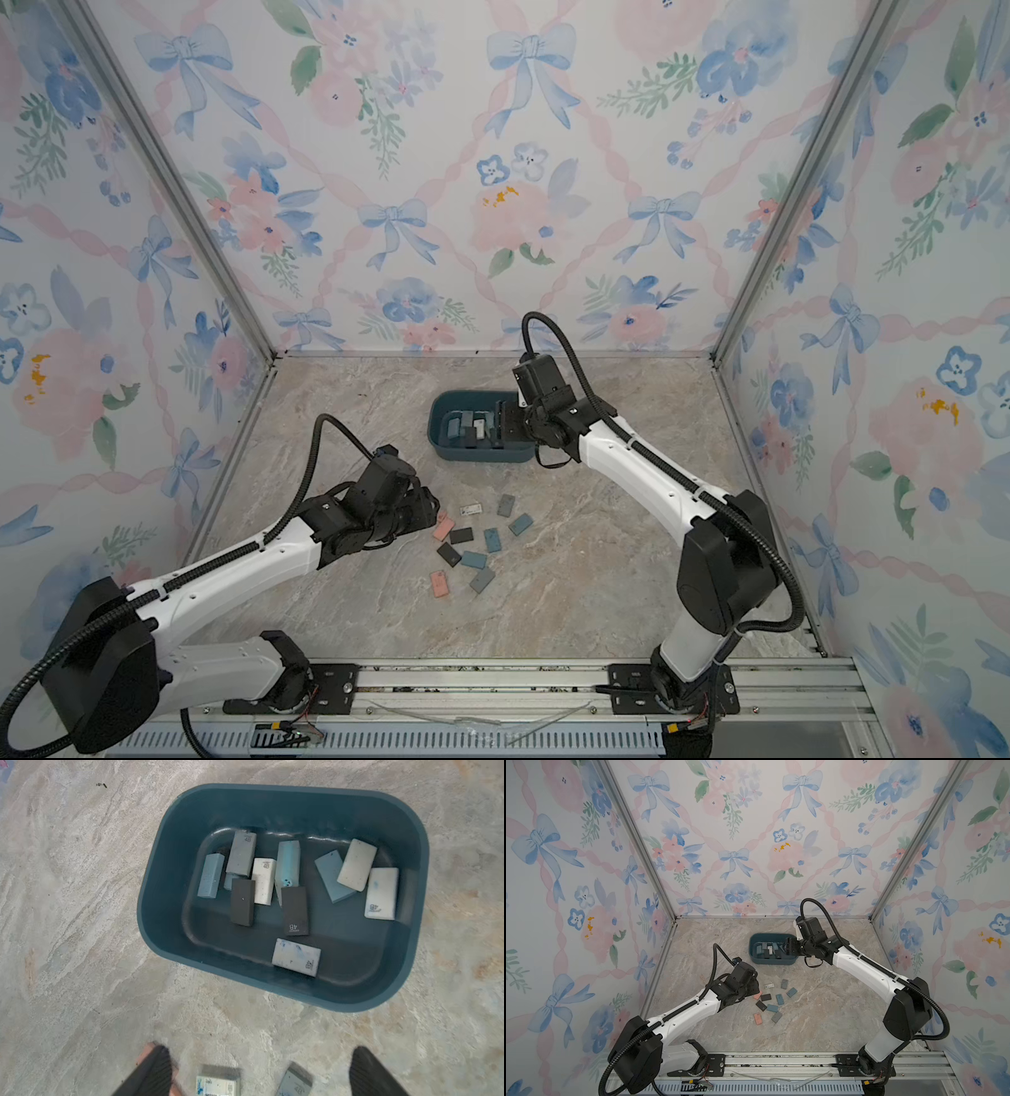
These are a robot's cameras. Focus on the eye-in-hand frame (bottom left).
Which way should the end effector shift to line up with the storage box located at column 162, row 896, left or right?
Left
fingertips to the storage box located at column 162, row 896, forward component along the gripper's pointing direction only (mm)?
Approx. 203 millimetres
